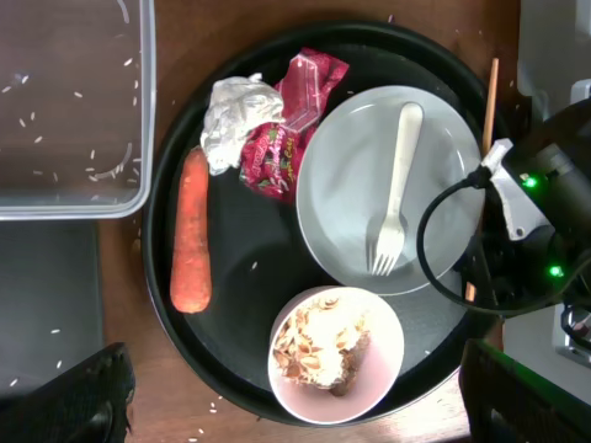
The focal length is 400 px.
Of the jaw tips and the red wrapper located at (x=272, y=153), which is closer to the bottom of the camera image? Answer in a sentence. The jaw tips are closer to the bottom edge than the red wrapper located at (x=272, y=153).
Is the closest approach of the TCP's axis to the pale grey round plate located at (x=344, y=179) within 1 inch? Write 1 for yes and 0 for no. 0
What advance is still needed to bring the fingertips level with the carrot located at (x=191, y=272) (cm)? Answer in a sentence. Along the gripper's pointing direction, the carrot located at (x=191, y=272) lies ahead of the fingertips by 19.5 centimeters.
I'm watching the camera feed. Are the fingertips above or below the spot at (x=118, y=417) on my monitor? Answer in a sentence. In the image, the fingertips are above the spot at (x=118, y=417).
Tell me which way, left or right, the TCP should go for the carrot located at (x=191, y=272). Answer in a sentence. The carrot located at (x=191, y=272) is positioned to the gripper's left.
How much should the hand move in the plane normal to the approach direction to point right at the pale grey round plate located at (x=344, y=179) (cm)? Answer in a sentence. Aligning the claw with the pale grey round plate located at (x=344, y=179) in the gripper's own frame takes 4.1 centimeters right and 5.2 centimeters down.
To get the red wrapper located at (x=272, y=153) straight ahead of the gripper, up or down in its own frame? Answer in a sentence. For pointing at the red wrapper located at (x=272, y=153), the required vertical shift in the gripper's own frame is down.
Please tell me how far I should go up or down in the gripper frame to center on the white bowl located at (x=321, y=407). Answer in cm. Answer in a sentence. The up/down move of the end effector in its own frame that lines it up with the white bowl located at (x=321, y=407) is 22.3 centimeters down.
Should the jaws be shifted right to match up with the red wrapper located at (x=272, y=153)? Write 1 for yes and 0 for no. 0
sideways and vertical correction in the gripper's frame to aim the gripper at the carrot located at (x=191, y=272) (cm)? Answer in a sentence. To center the carrot located at (x=191, y=272) on the tool axis, the gripper moves 8.5 centimeters left and 10.2 centimeters down.
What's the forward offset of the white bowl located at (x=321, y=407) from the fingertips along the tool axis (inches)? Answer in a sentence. The white bowl located at (x=321, y=407) lies ahead of the gripper tips, along the gripper axis, by 6.6 inches.
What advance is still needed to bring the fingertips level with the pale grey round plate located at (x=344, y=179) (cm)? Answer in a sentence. Measured along the approach axis, the fingertips are short of the pale grey round plate located at (x=344, y=179) by 27.2 centimeters.
